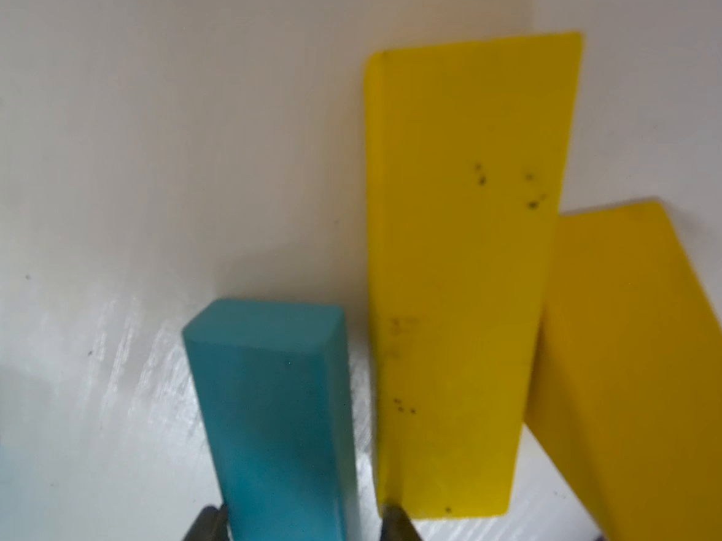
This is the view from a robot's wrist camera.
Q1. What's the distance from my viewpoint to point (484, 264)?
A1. 7.4 centimeters

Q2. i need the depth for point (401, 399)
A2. 8.2 centimeters

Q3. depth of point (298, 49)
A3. 7.1 centimeters

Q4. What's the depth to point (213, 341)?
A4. 7.0 centimeters

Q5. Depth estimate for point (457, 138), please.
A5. 6.7 centimeters

